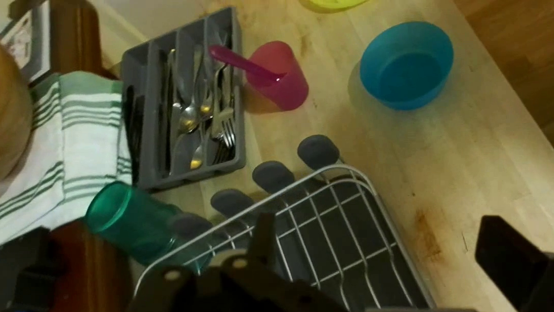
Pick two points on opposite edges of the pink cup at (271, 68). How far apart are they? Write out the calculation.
Real span: about 10.2 cm
Endpoints: (260, 46), (292, 110)
Apparent span = sqrt((292 - 260)^2 + (110 - 46)^2) = 72 px
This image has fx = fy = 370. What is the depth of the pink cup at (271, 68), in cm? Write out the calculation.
Distance from the camera = focal length * real span / apparent span = 370 * 10.2 / 72 = 52.4 cm
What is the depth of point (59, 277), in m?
0.456
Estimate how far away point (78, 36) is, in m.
0.617
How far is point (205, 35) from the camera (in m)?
0.661
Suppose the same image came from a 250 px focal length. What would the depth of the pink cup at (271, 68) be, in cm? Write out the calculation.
Distance from the camera = focal length * real span / apparent span = 250 * 10.2 / 72 = 35.4 cm
